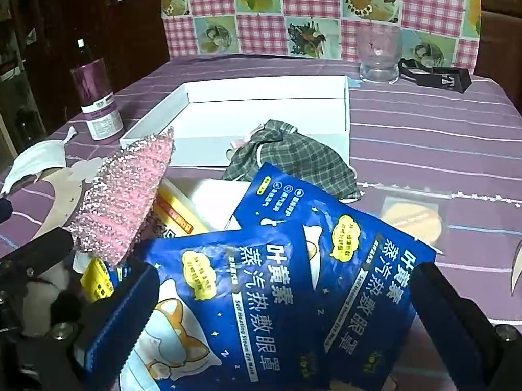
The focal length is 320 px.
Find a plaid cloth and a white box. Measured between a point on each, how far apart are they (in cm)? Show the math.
Plaid cloth: at (300, 156), depth ≈ 23.3 cm
White box: at (209, 114), depth ≈ 46.3 cm
Offset across the image ≈ 14.9 cm
Depth offset = 46.3 − 23.3 = 23.0 cm
Total distance = √(offset across the image² + depth offset²) = √(14.9² + 23.0²) = 27.4 cm
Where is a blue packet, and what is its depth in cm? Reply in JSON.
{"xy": [231, 326], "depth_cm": 14.9}
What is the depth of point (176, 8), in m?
0.691
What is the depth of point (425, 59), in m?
0.578
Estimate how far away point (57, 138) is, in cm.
49.4
